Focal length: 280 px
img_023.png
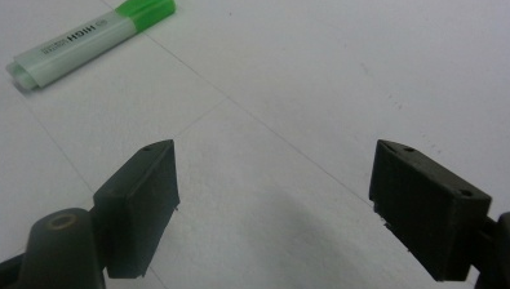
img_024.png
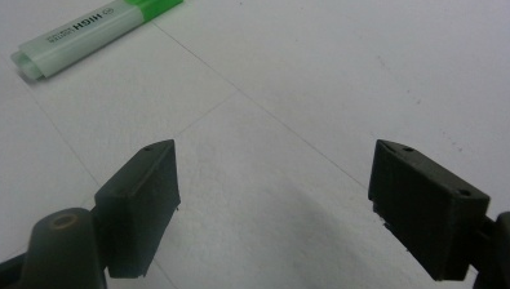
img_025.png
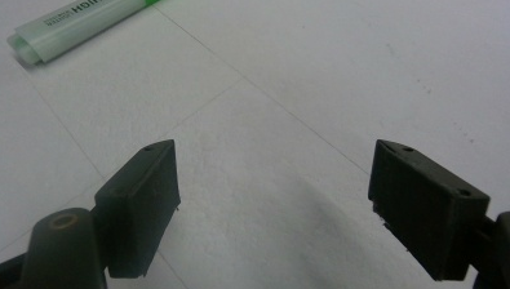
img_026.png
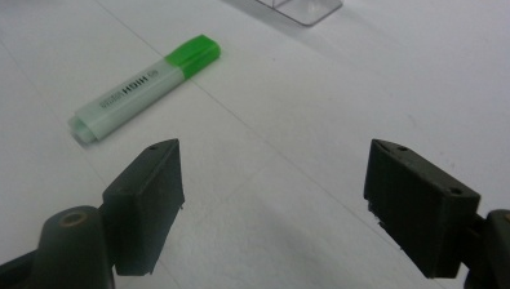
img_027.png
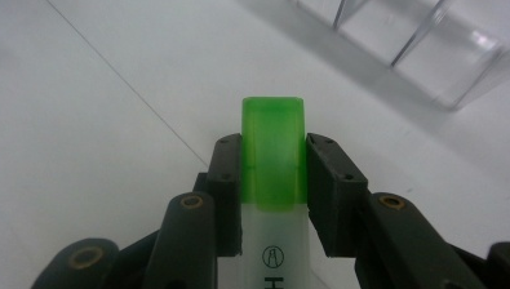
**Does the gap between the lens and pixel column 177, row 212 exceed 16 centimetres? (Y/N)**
N

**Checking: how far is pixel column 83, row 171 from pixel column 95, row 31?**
Approximately 9.3 centimetres

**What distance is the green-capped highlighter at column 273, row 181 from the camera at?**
Approximately 9.1 centimetres

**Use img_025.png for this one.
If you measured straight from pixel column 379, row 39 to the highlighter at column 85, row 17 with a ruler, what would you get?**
Approximately 18.7 centimetres

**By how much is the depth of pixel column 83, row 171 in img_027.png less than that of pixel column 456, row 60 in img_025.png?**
3.4 centimetres

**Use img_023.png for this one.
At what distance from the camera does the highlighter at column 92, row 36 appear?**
Approximately 18.4 centimetres

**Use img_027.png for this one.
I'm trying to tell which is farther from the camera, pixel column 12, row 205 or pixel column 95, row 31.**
Pixel column 95, row 31

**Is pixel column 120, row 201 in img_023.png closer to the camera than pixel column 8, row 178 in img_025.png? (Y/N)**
Y

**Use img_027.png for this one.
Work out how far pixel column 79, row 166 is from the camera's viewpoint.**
Approximately 14.7 centimetres

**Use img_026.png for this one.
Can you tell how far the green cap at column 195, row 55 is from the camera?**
Approximately 21.2 centimetres

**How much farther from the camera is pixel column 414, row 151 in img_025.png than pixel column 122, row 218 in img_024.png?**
2.3 centimetres

